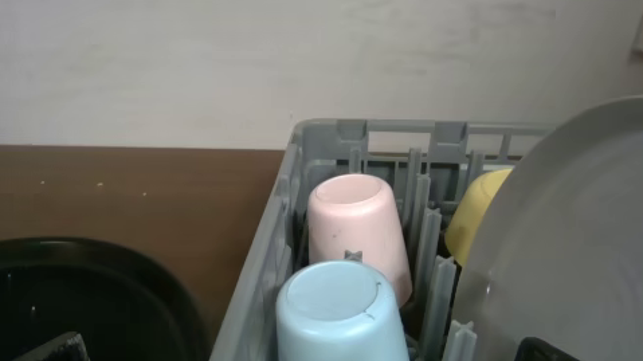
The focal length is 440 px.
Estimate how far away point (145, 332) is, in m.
0.326
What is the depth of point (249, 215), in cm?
47.7
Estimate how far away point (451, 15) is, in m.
0.525
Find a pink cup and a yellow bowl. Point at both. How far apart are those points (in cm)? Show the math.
Pink cup: at (353, 218), depth ≈ 27.4 cm
Yellow bowl: at (483, 187), depth ≈ 32.1 cm
Offset in the image plane ≈ 10.5 cm
Depth offset = 32.1 - 27.4 = 4.7 cm
Straight-line distance = √(offset in the image plane² + depth offset²) = √(10.5² + 4.7²) = 11.5 cm
